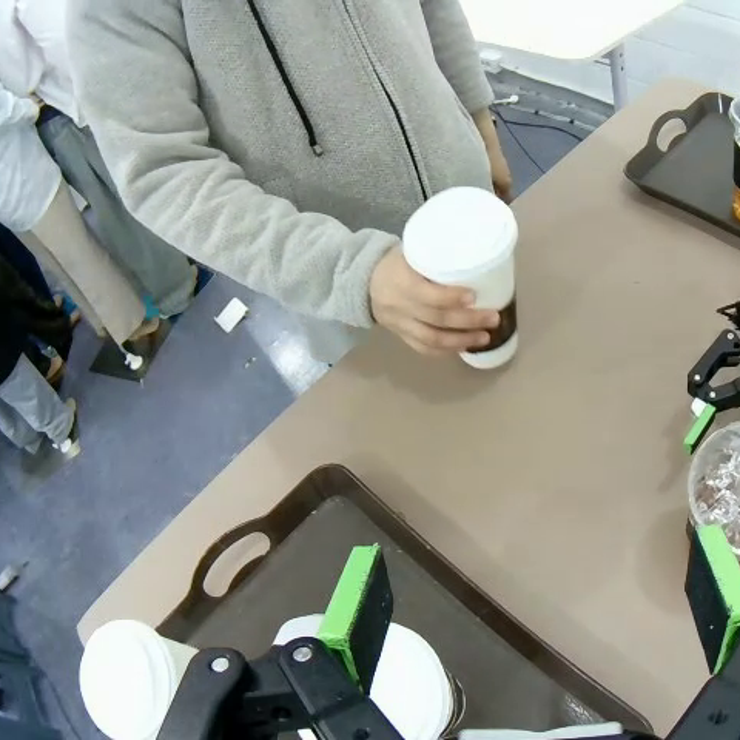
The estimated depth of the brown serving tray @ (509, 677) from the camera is 40.6 centimeters.
